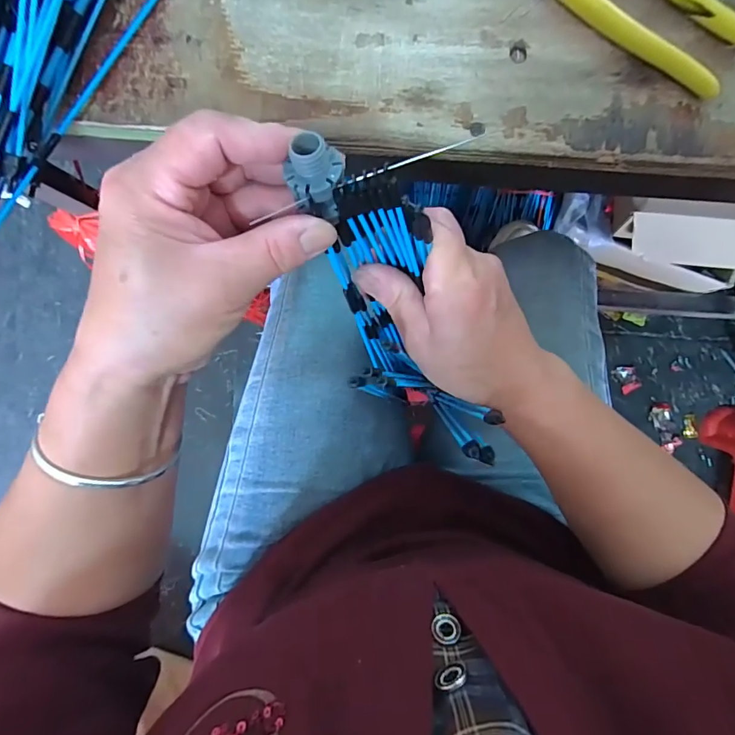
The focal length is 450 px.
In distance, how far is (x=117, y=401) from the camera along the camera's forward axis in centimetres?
19.1

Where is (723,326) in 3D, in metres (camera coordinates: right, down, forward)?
(0.825, -0.096, 0.994)

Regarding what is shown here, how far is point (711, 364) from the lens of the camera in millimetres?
993

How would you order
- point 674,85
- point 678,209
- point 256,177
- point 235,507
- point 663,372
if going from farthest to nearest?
point 663,372, point 678,209, point 235,507, point 674,85, point 256,177

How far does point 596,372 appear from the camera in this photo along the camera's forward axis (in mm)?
381

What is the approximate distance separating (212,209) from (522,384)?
166mm

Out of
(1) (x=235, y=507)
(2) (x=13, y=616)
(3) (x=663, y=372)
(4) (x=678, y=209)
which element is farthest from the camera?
(3) (x=663, y=372)

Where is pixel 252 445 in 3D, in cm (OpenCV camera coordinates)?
(-9.2, 6.2, 37.7)

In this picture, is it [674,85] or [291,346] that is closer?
[674,85]

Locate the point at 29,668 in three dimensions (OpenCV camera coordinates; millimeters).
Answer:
(-142, 126, 208)

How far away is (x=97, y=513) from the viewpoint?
21.3cm

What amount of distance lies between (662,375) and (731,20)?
0.93 meters

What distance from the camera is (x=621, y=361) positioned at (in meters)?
1.01

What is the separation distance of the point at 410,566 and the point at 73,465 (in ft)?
0.53

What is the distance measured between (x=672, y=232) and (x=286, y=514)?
80.3 cm

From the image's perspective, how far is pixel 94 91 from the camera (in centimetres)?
25.4

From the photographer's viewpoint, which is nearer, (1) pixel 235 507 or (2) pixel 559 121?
(2) pixel 559 121

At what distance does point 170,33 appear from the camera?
0.834 feet

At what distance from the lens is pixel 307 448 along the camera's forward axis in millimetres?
366

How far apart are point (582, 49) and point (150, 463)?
318 mm

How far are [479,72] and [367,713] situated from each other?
303 millimetres

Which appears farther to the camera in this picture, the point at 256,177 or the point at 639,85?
the point at 639,85

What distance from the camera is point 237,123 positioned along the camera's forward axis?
164 millimetres
